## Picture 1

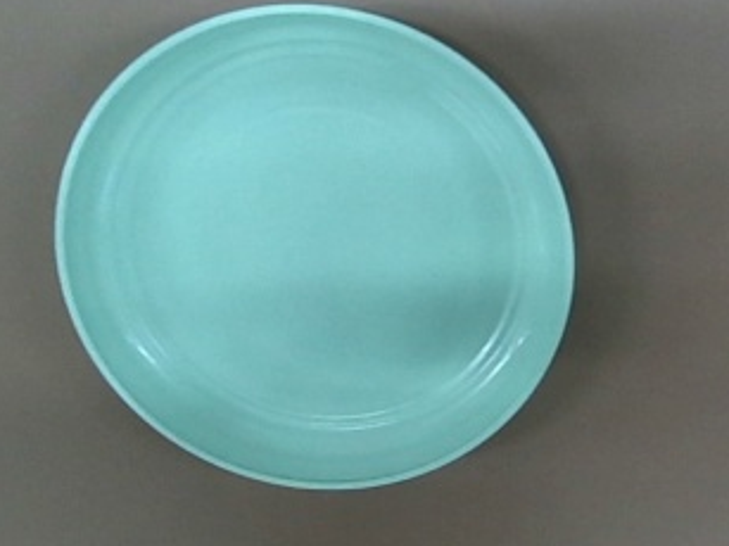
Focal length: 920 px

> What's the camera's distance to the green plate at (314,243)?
379 mm or so.
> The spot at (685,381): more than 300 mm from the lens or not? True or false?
True
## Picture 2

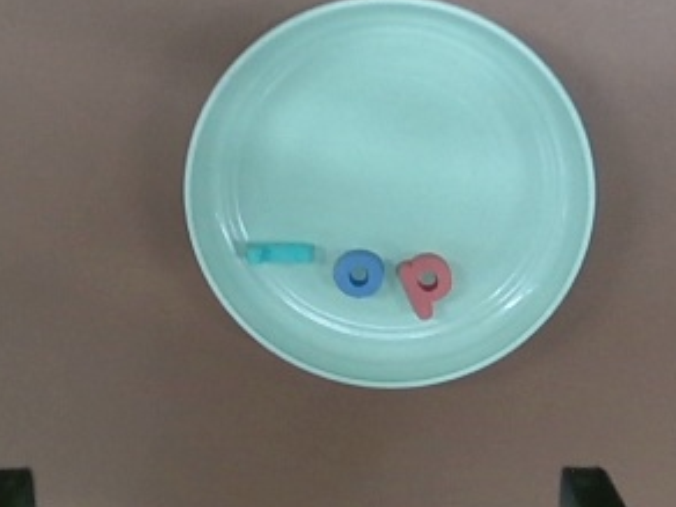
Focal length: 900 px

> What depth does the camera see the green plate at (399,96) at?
Maybe 435 mm.
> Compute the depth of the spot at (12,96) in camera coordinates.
Its depth is about 452 mm.
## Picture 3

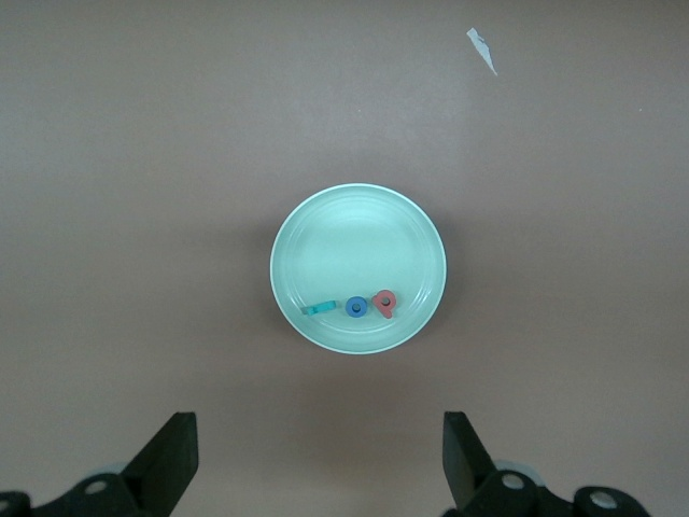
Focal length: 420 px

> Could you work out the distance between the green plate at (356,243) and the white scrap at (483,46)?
Just about 249 mm.
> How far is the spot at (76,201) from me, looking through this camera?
Roughly 484 mm from the viewpoint.
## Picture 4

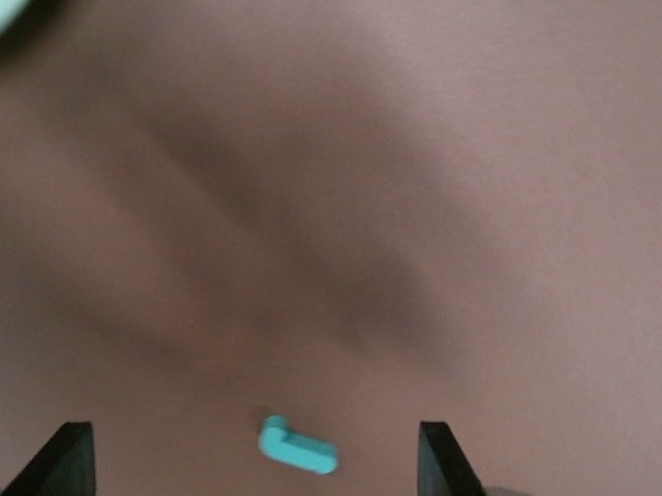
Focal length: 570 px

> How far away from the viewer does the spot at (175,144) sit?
Close to 195 mm.
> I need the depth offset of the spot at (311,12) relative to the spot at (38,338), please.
Something like -41 mm.
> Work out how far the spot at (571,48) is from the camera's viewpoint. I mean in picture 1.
346 mm from the camera.
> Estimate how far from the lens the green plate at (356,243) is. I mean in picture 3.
It's 483 mm away.
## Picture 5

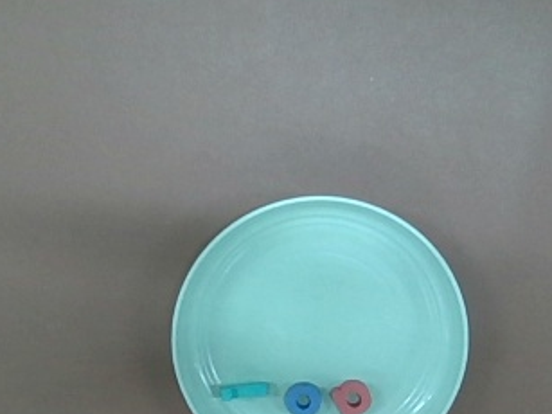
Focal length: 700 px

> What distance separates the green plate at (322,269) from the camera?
The green plate at (322,269) sits about 475 mm away.
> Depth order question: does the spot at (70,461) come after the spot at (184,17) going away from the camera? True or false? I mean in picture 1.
True
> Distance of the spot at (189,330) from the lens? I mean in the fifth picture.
Maybe 467 mm.
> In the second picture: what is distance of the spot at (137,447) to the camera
Its depth is about 519 mm.
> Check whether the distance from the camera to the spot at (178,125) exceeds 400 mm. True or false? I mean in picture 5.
True
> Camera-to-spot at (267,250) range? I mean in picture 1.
About 382 mm.
